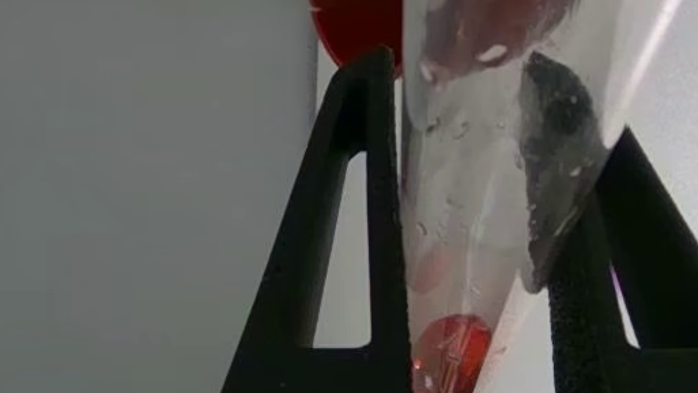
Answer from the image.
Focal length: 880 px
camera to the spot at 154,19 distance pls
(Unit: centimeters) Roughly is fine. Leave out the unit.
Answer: 48
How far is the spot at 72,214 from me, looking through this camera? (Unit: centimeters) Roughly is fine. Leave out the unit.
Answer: 50
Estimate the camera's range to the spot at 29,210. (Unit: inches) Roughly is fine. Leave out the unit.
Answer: 19
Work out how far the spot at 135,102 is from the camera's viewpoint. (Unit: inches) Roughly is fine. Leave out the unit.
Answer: 20
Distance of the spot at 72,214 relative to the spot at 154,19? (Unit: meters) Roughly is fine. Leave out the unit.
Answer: 0.12
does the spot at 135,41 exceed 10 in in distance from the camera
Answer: Yes.
